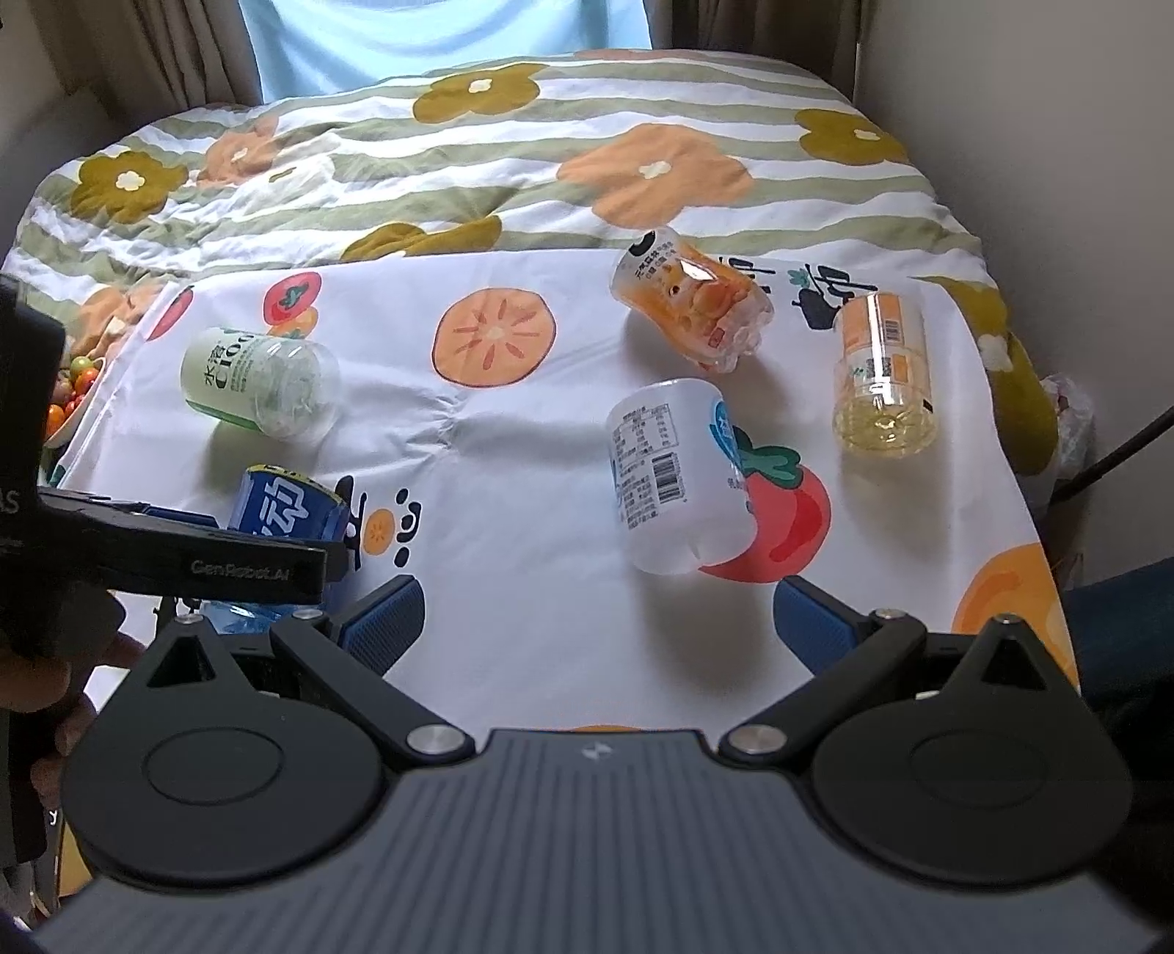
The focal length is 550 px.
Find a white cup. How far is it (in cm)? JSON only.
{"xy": [687, 514], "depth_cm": 22.0}
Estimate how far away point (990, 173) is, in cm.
68.6
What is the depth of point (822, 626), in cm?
10.1
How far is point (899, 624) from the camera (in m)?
0.08
